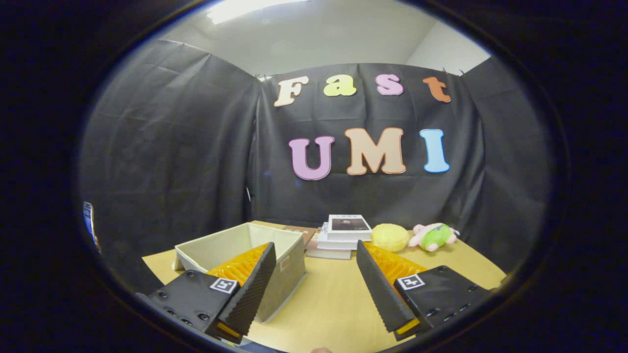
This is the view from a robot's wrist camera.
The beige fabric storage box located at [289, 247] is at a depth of 32 centimeters.
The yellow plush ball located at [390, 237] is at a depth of 54 centimeters.
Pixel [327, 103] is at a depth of 106 centimeters.
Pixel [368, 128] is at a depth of 98 centimeters.
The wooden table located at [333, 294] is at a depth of 32 centimeters.
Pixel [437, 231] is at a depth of 48 centimeters.
